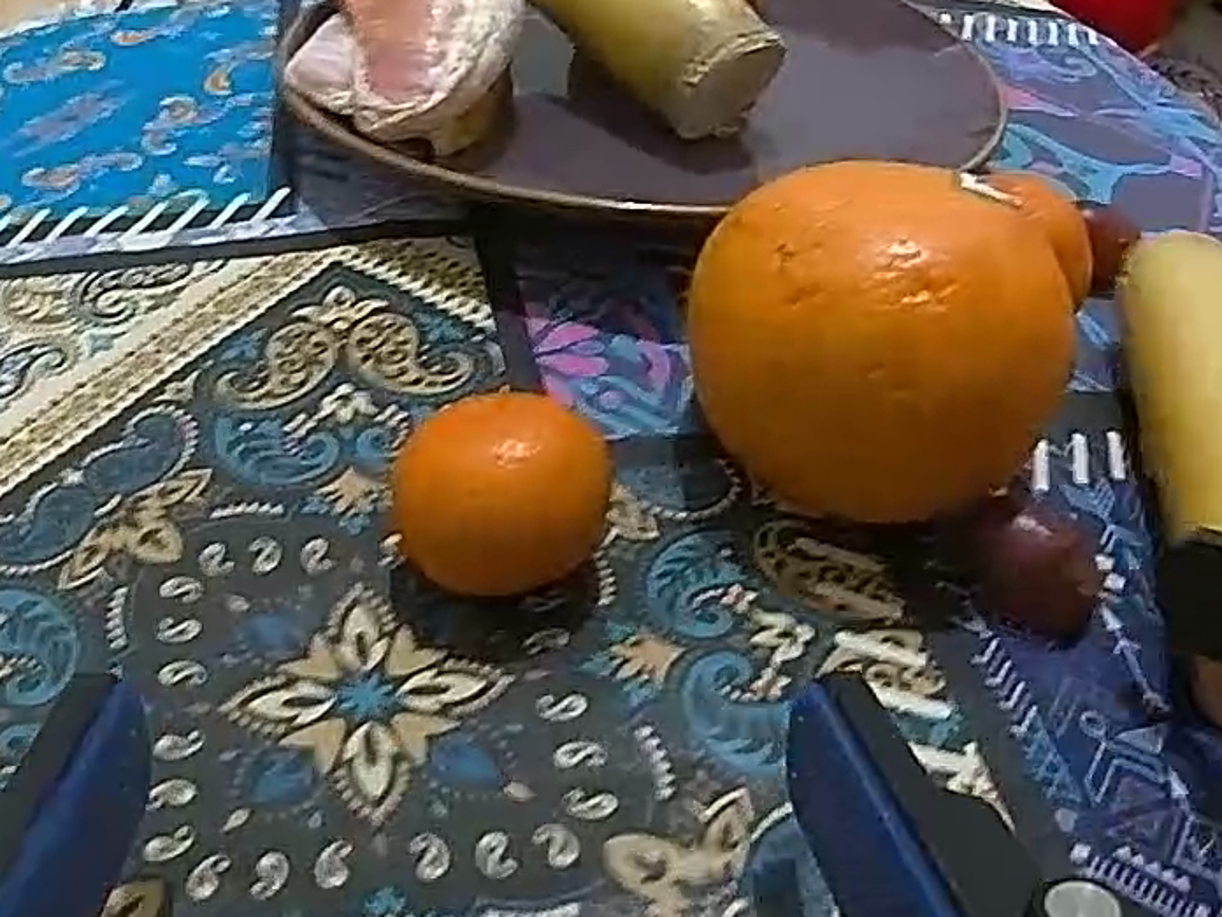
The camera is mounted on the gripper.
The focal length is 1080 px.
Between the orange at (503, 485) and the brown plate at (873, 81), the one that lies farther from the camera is the brown plate.
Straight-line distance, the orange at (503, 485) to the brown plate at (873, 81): 8 in.
